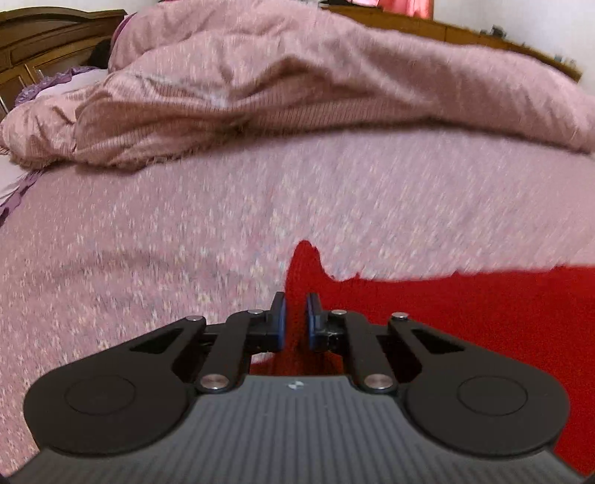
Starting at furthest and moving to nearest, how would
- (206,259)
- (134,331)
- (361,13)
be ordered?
(361,13) → (206,259) → (134,331)

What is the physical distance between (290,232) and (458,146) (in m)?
0.327

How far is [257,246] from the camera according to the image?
0.244 meters

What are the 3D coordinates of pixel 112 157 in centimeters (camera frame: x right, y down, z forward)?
(-29.4, -12.1, 36.1)

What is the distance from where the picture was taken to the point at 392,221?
0.262m

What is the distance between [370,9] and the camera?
1509 mm

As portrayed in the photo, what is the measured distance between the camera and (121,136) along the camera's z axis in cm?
35.1

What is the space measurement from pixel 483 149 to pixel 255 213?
1.285ft

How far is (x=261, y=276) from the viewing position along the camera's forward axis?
21.8 cm

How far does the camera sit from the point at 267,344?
0.096m

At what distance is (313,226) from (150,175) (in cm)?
25.1

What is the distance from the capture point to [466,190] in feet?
0.977

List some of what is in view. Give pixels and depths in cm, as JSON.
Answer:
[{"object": "pink speckled bedspread", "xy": [186, 242], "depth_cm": 24.9}, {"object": "red knitted garment", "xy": [465, 317], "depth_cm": 15.6}]

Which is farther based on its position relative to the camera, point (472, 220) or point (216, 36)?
point (216, 36)

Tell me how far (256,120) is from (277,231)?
222 mm

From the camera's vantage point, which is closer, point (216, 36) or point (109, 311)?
point (109, 311)

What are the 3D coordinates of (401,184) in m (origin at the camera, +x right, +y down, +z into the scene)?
(0.122, -0.058, 0.308)

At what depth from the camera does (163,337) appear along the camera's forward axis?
82mm
